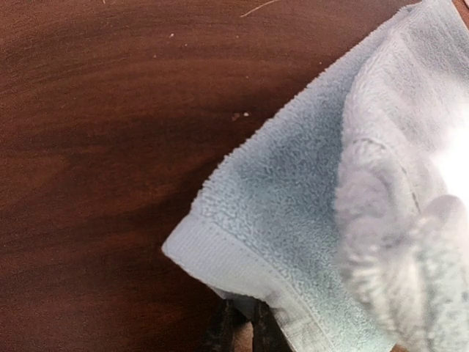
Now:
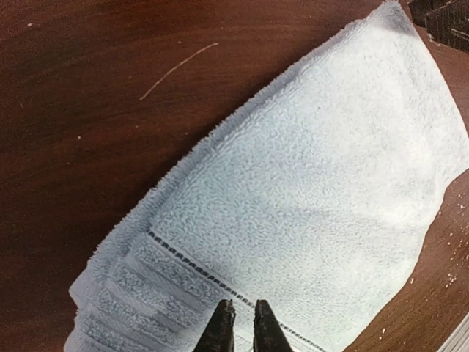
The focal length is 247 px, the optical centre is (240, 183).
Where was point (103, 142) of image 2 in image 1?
[201, 43]
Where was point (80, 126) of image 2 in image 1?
[175, 26]
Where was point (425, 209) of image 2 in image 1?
out of view
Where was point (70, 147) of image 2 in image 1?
[161, 41]
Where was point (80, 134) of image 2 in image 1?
[174, 32]
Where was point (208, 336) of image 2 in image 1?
on the gripper
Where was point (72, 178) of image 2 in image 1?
[159, 71]
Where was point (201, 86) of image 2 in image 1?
[296, 20]
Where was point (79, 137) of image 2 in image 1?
[173, 35]
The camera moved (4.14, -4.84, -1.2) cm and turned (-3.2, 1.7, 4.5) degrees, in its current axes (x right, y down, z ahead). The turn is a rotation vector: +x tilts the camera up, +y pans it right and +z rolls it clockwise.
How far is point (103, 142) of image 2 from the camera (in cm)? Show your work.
Match in image 1: (201, 43)
Lens distortion: too large to triangulate
Estimated depth ≈ 10.9 cm
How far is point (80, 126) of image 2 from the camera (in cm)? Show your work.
Match in image 1: (175, 26)
Lens distortion: too large to triangulate
Estimated depth ≈ 10.5 cm
